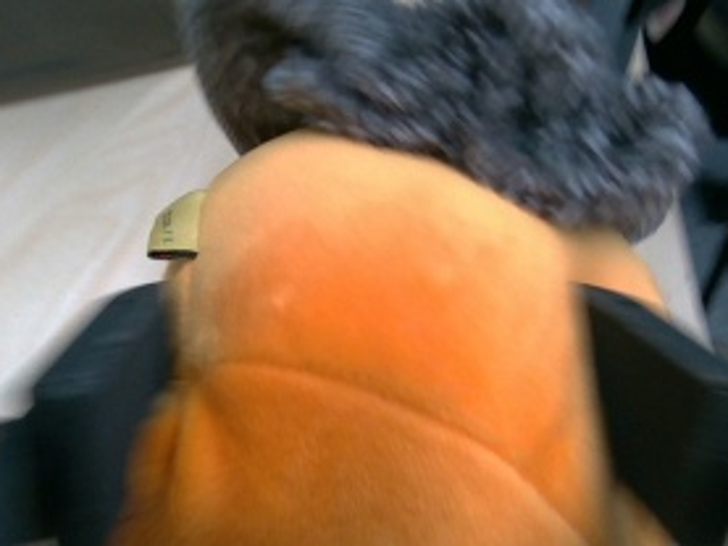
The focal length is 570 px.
point [571, 284] camera distance - 91 millimeters.
measured depth of point [653, 334] - 82 millimeters.
distant one of point [521, 507], point [713, 14] - Point [713, 14].
point [51, 248] range from camera - 210 millimeters.
point [482, 9] camera distance - 104 millimeters.
point [282, 421] distance from viewpoint - 75 millimeters.
